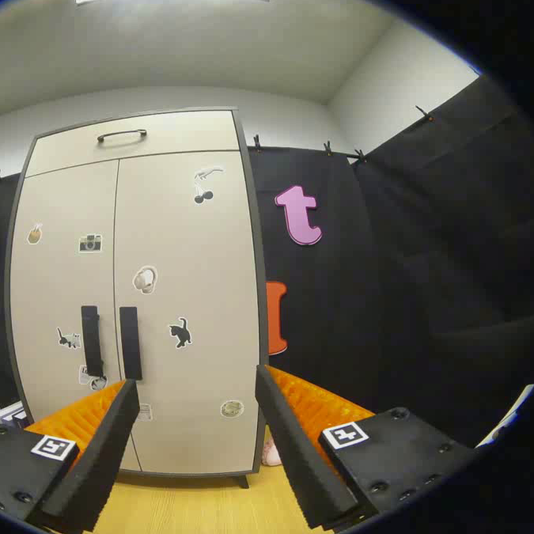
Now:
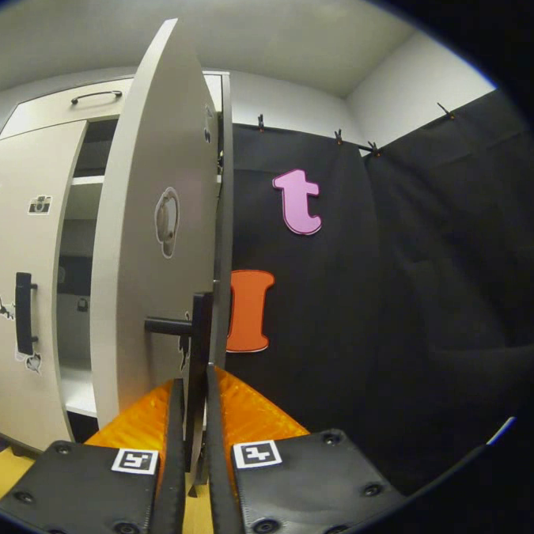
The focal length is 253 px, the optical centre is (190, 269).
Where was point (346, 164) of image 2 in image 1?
[338, 174]
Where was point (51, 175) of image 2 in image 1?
[95, 214]
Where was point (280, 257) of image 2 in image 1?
[289, 267]
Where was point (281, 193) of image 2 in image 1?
[283, 209]
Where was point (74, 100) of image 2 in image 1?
[100, 138]
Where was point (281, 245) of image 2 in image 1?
[288, 257]
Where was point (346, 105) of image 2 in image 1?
[328, 112]
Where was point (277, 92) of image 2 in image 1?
[264, 106]
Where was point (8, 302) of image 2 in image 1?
[69, 333]
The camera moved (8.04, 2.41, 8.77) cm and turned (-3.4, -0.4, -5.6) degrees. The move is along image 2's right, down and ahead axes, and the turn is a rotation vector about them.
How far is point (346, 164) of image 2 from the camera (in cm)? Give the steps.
Same point in image 1: (338, 174)
Lens distortion: too large to triangulate
Depth by eye: about 87.9 cm
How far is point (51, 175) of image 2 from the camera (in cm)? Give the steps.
Same point in image 1: (95, 214)
Lens distortion: too large to triangulate
Depth by eye: about 38.7 cm
